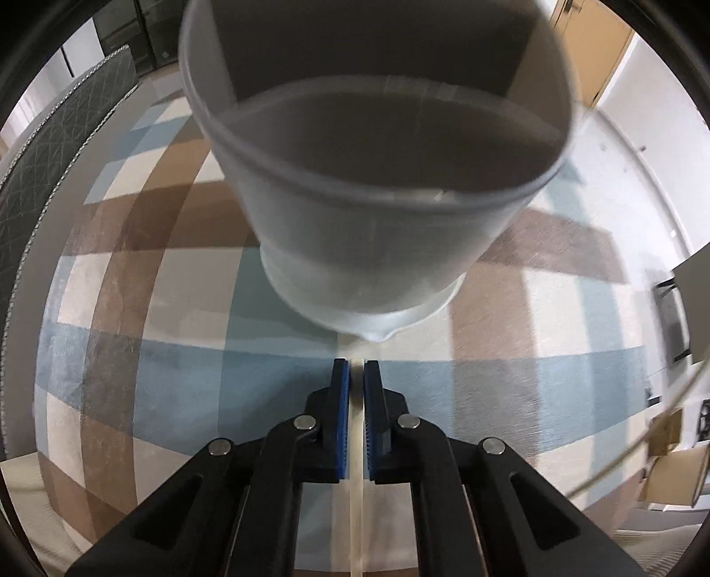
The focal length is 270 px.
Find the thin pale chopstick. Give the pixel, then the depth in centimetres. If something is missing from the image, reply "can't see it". (357, 444), 12.1 cm
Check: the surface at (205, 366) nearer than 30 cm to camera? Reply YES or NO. YES
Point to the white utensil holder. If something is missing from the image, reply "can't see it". (368, 222)
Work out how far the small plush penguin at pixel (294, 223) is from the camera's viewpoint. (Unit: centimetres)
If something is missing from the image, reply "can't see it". can't see it
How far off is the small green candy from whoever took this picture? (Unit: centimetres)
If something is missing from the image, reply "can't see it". can't see it
